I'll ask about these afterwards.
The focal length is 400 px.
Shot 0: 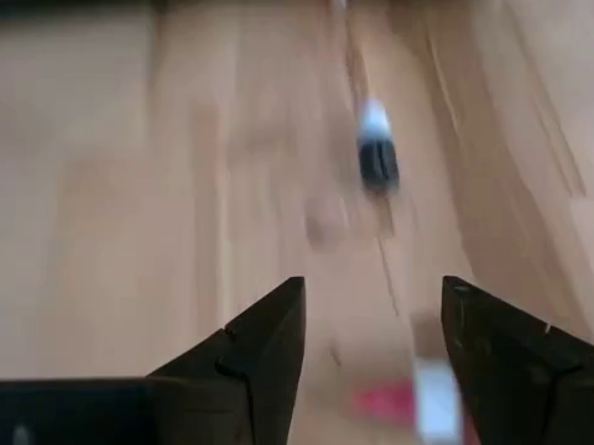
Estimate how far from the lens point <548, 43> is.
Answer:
About 22.4 cm.
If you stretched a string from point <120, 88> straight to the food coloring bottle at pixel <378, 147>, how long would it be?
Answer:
~16.4 cm
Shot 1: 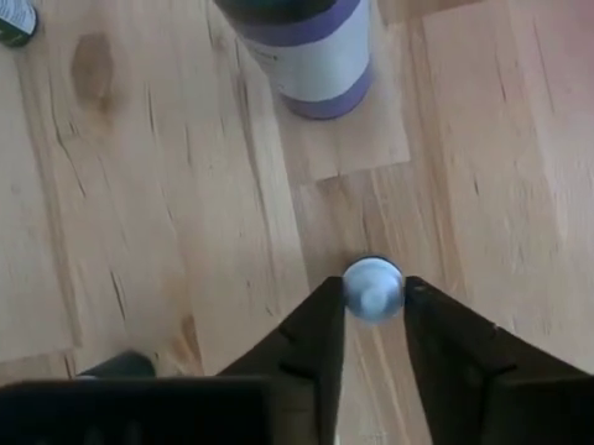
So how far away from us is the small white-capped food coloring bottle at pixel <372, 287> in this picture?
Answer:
It's about 10.0 cm away.
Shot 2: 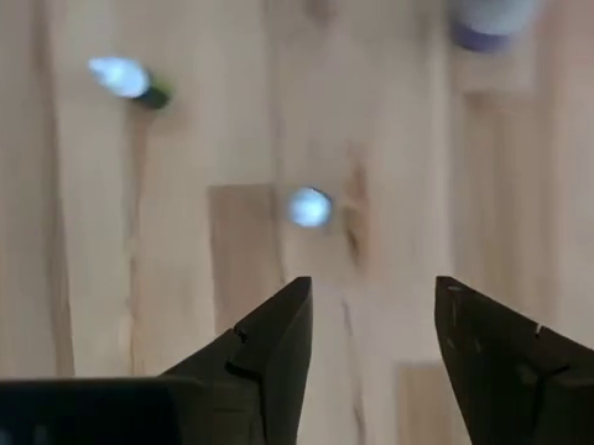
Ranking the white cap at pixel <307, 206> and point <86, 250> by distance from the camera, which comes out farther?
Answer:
Point <86, 250>, by depth.
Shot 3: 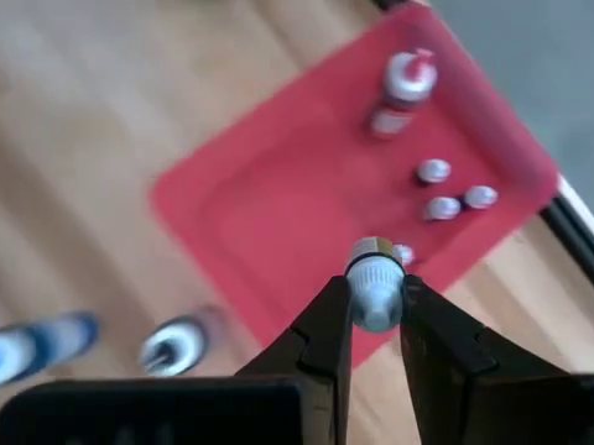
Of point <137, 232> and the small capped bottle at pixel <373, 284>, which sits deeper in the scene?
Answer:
I think point <137, 232>.
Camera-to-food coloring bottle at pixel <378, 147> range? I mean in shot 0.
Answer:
Roughly 19.4 cm from the viewpoint.
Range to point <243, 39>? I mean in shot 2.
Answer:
The camera is 22.5 cm from point <243, 39>.
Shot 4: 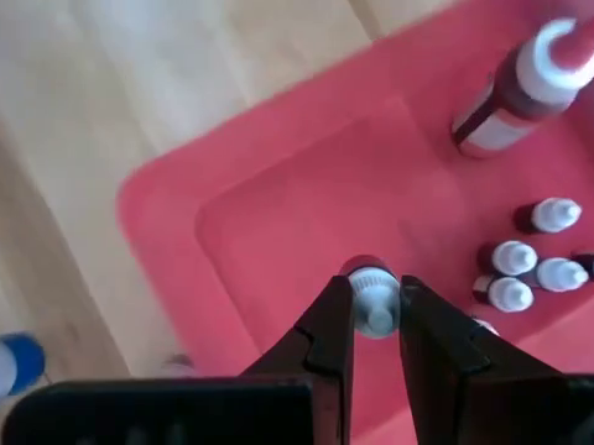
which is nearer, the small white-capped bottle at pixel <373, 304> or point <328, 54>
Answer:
The small white-capped bottle at pixel <373, 304> is nearer the lens.
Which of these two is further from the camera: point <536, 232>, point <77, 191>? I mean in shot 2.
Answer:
Point <77, 191>, I'd say.
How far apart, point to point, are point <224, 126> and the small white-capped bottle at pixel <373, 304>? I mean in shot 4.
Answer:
It comes to 17.9 cm.
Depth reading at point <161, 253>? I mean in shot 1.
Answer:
Roughly 15.5 cm from the viewpoint.
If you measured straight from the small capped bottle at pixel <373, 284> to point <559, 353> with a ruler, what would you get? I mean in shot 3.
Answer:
Somewhere around 33.5 cm.
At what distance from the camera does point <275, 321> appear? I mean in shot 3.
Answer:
I'd estimate 33.9 cm.
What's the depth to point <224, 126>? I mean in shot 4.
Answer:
Somewhere near 25.0 cm.
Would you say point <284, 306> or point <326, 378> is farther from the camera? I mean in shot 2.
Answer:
I'd go with point <326, 378>.
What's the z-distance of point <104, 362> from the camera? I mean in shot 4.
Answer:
Its depth is about 24.4 cm.
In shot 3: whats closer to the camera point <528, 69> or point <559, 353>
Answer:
I'd say point <559, 353>.
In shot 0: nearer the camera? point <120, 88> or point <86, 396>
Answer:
I'd say point <86, 396>.
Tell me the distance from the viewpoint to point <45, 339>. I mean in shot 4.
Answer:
Roughly 24.8 cm from the viewpoint.
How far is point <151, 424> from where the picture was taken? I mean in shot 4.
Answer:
About 3.7 cm.
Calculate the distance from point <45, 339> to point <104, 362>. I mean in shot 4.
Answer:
I'd say 3.7 cm.
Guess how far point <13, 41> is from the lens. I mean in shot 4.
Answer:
Roughly 26.5 cm.
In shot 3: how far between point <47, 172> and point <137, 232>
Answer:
It comes to 8.7 cm.
